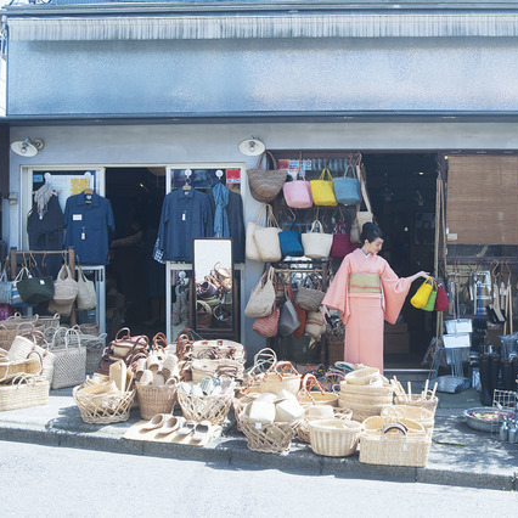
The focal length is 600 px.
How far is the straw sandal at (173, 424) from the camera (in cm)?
651.6
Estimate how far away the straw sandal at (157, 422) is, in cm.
659.2
